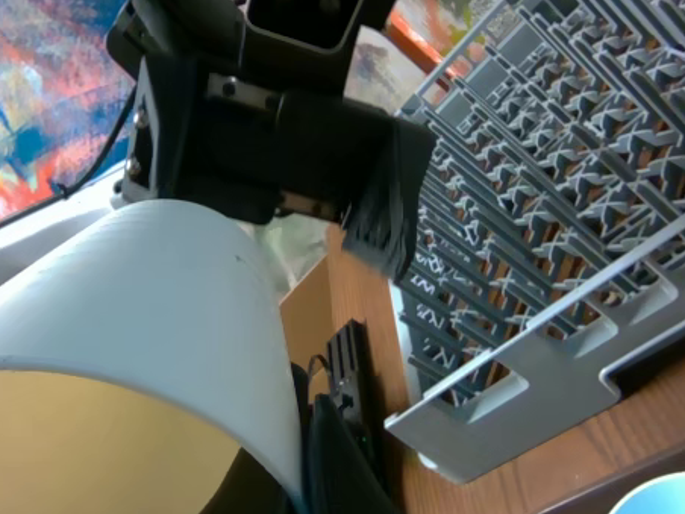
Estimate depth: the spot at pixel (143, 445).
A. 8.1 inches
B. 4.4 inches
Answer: B.
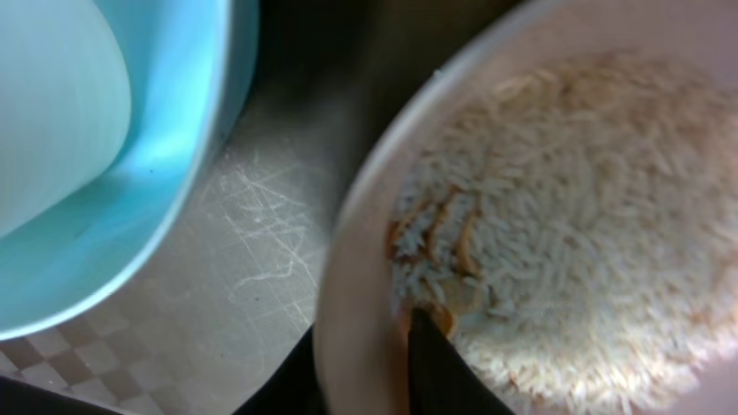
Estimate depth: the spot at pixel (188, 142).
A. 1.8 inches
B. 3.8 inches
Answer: B.
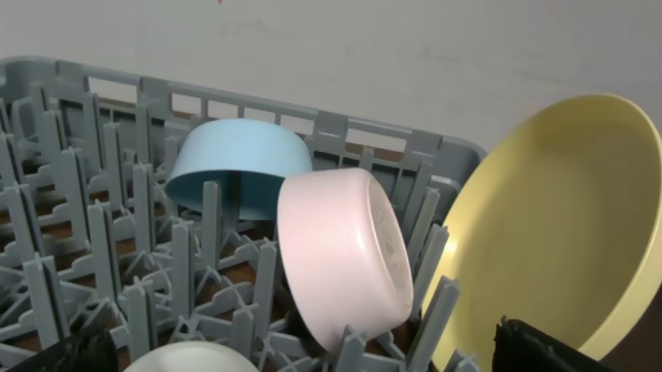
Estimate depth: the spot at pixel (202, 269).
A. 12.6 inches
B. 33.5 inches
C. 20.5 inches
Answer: A.
